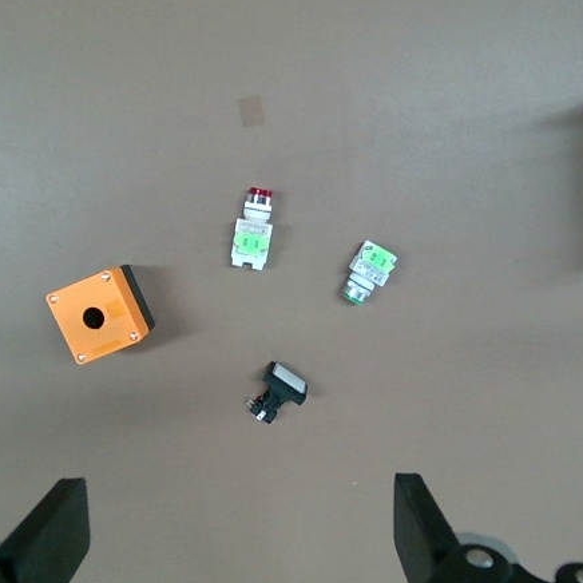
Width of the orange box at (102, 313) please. Approximately 8.6 centimeters
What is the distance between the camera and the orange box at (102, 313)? Approximately 52.0 centimeters
